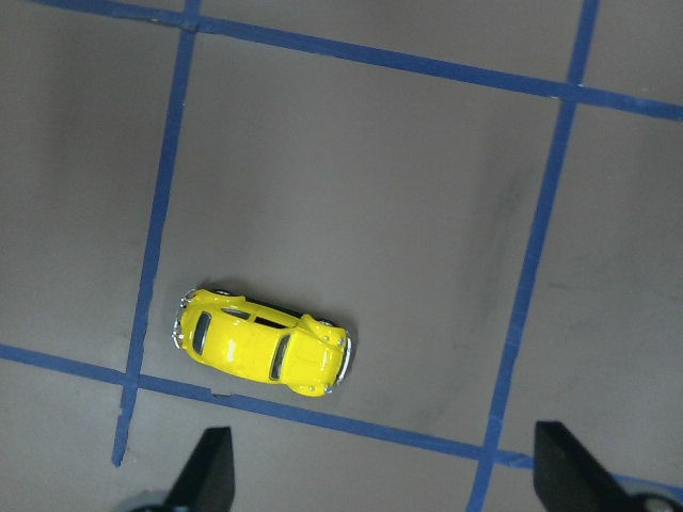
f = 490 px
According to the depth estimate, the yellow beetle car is 0.296m from the camera.
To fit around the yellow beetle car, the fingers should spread 0.048m.
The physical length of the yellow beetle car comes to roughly 0.115m.
